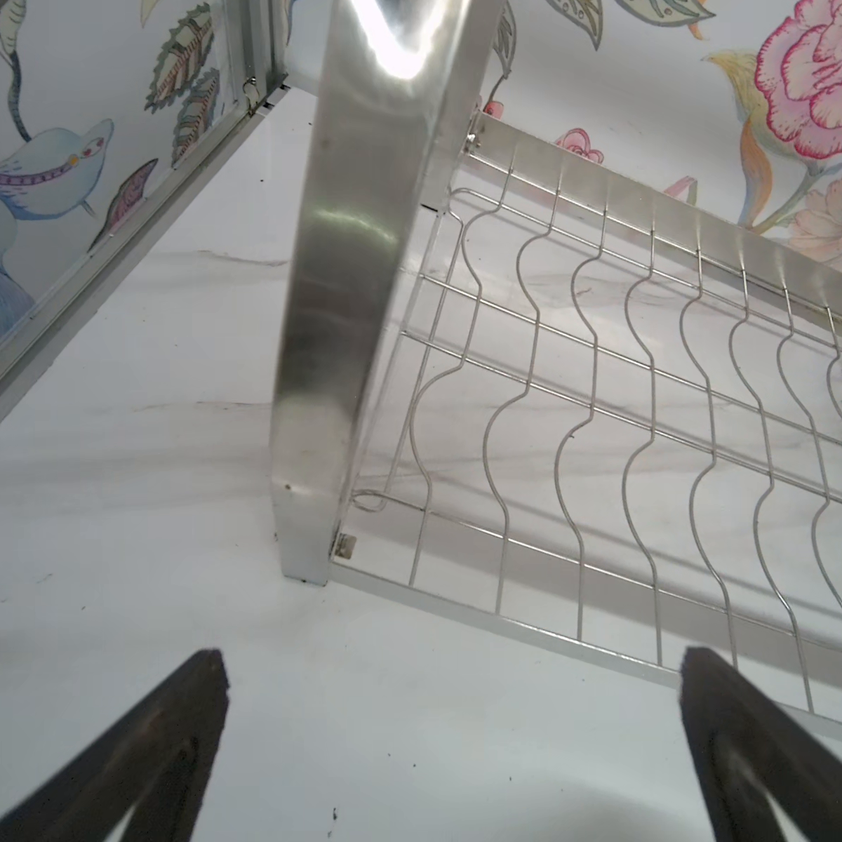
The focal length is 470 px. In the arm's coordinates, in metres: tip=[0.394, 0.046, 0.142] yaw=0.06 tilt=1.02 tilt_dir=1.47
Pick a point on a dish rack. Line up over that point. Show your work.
Dish rack: at (585, 454)
Going straight down, the gripper lands at: (373, 698)
Offset right in the image ≈ 0.117 m
Offset up in the image ≈ 0.118 m
Image right, in the arm's axes = (cos(yaw), sin(yaw)) = (cos(0.06), sin(0.06)) = (0.998, 0.060)
Image up, in the arm's axes = (-sin(yaw), cos(yaw)) = (-0.060, 0.998)
Move = offset right × image right + offset up × image up = 0.117 × (0.998, 0.060) + 0.118 × (-0.060, 0.998) = (0.110, 0.125) m
Goal = tip + move = (0.394, 0.046) + (0.110, 0.125) = (0.504, 0.171) m
Distance to move = √(0.110² + 0.125²) = 0.167 m
Lined up to begin with (within 0.02 m)? 0.167 ≥ 0.02, so no
